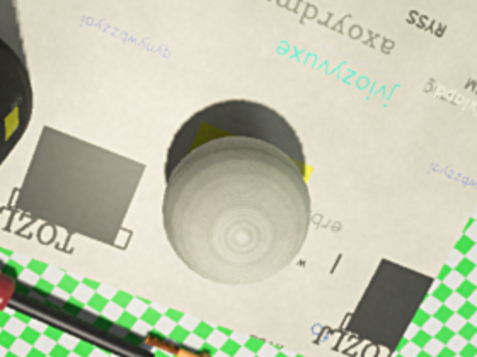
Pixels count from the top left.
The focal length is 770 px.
Question: For the ball at (236, 211) and the surface at (237, 61), which is farther from the camera? Tell me briefly.
Answer: The surface at (237, 61) is the farther one.

Question: For the bolt at (181, 352) and the surface at (280, 165), which is farther from the camera? Tell me briefly.
Answer: The bolt at (181, 352) is the farther one.

Question: For the surface at (126, 153) and the surface at (229, 189), which is farther from the camera? Tell me briefly.
Answer: The surface at (126, 153) is the farther one.

Question: Find the real distance, not the image one, between the screwdriver at (2, 293) and the ball at (236, 211). Tell me briefly.
Answer: I get 13.2 cm.

Question: How far off is the screwdriver at (2, 293) from whoever took this picture? Tell me briefly.
Answer: That's 36.4 cm.

Question: What's the camera depth reading for the surface at (2, 60)? Tell me briefly.
Answer: Looks like 32.3 cm.

